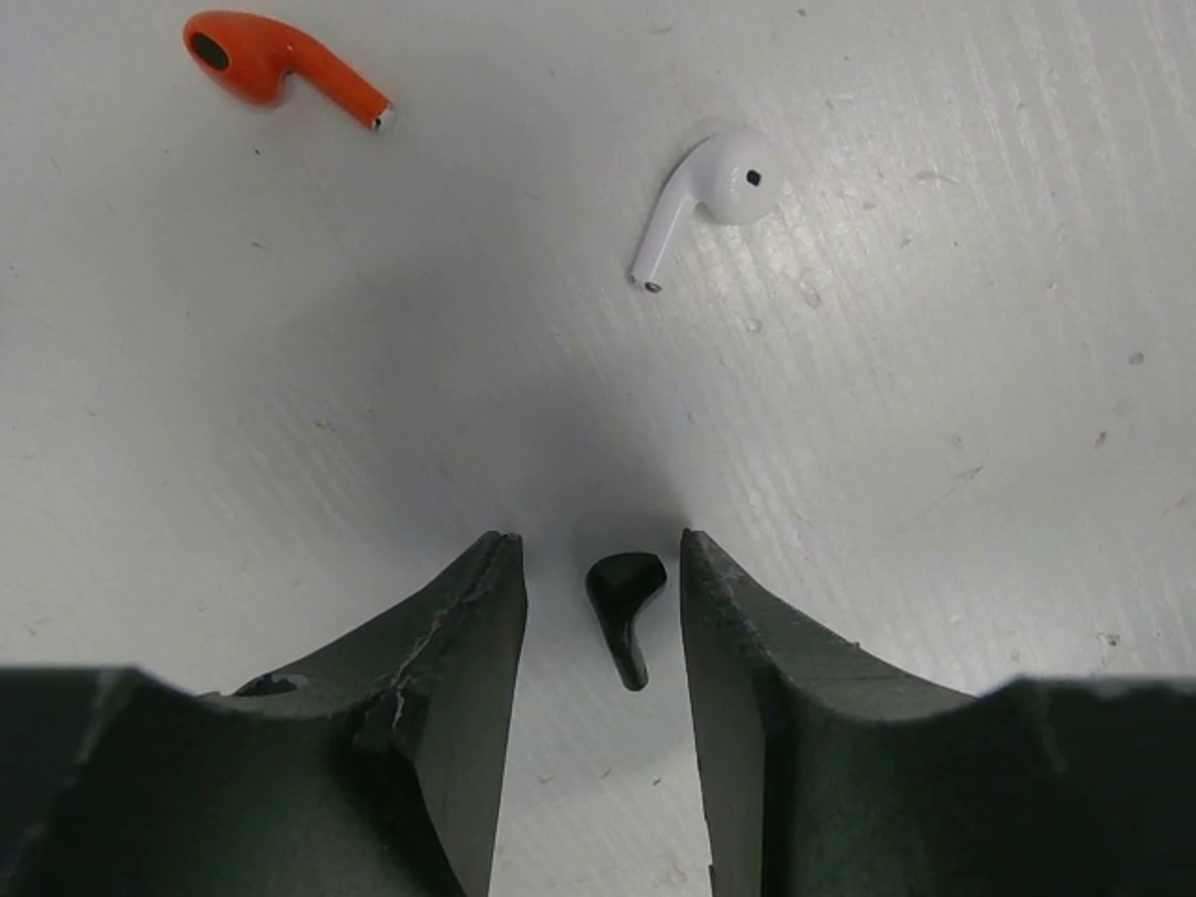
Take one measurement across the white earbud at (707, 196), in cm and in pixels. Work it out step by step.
Real span ~ 2.8 cm
Edges: (642, 244), (775, 148)
Span in pixels = sqrt((775 - 642)**2 + (244 - 148)**2) = 164 px
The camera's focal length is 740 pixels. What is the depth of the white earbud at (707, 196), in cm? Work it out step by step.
Distance from the camera = focal length * real span / span in pixels = 740 * 2.8 / 164 = 12.6 cm
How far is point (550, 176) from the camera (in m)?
0.132
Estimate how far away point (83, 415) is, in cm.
14.3
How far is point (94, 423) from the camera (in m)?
0.144
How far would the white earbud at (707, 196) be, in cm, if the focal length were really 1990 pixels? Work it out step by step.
Distance from the camera = focal length * real span / span in pixels = 1990 * 2.8 / 164 = 34.0 cm
